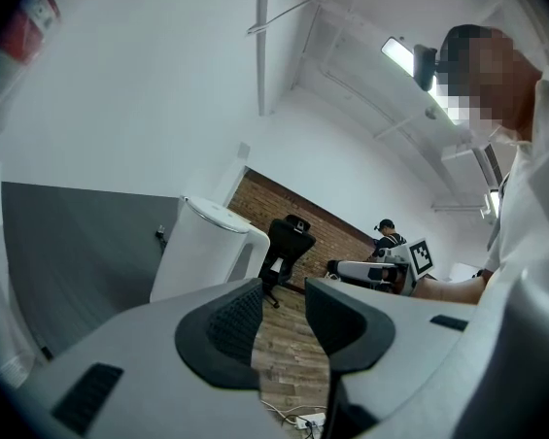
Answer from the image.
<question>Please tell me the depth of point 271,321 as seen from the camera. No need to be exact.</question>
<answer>1.44 m.</answer>
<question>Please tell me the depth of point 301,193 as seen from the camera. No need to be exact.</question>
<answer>2.10 m.</answer>
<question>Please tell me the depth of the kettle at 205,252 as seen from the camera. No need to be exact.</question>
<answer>0.24 m.</answer>
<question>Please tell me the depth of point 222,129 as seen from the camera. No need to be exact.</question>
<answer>1.18 m.</answer>
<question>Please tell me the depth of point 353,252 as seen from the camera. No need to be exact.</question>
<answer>2.38 m.</answer>
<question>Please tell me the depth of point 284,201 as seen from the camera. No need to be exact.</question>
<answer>2.22 m.</answer>
